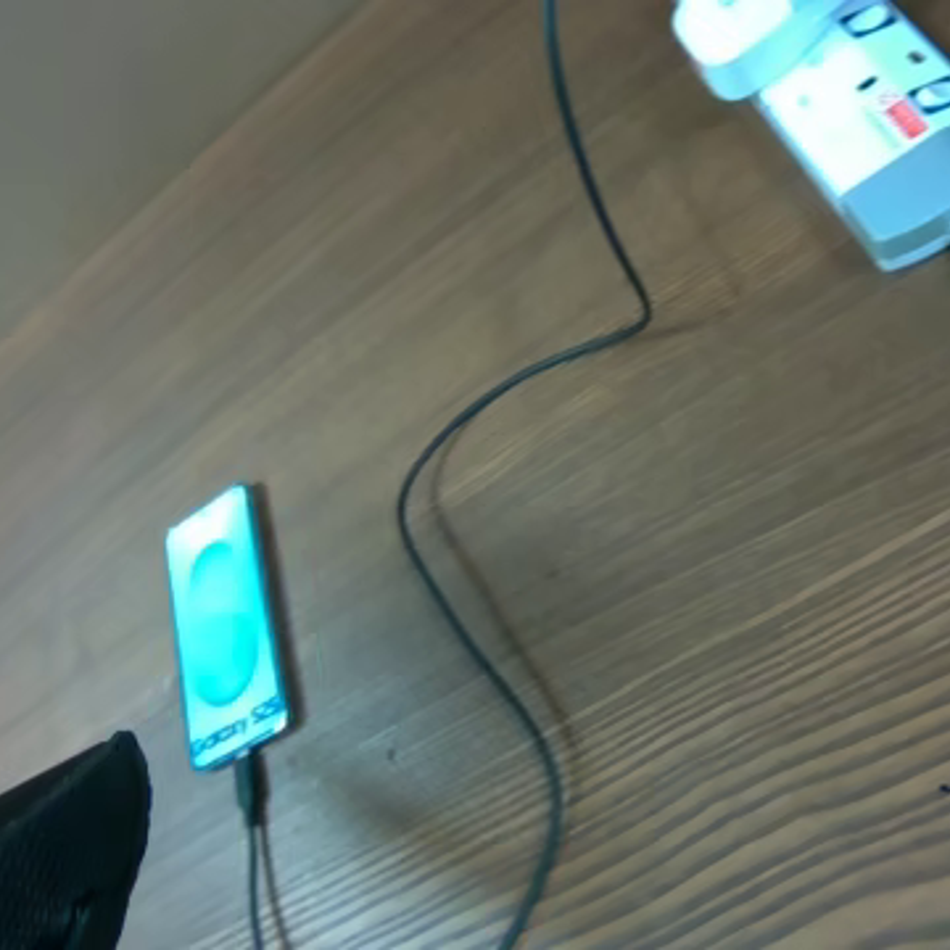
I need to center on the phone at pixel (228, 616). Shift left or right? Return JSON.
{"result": "left"}

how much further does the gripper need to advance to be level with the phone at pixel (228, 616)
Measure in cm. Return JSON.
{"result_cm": 31.5}

